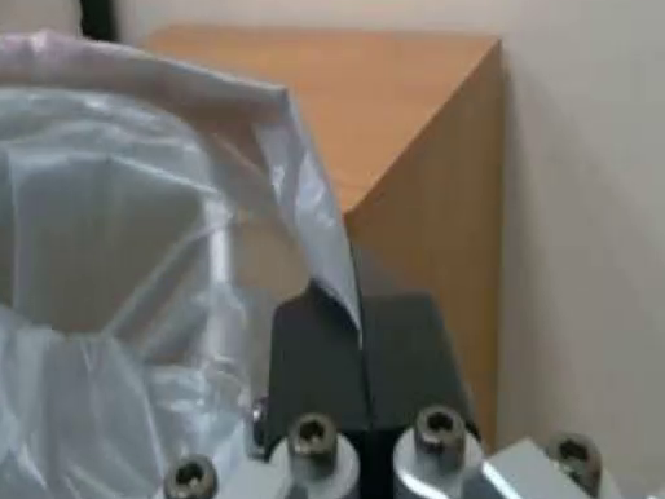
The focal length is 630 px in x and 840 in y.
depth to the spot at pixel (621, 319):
63.5 centimeters
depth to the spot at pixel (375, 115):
43.8 centimeters
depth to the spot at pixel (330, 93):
48.3 centimeters
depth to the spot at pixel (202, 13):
73.0 centimeters
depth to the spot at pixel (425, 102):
45.1 centimeters
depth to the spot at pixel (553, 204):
62.6 centimeters
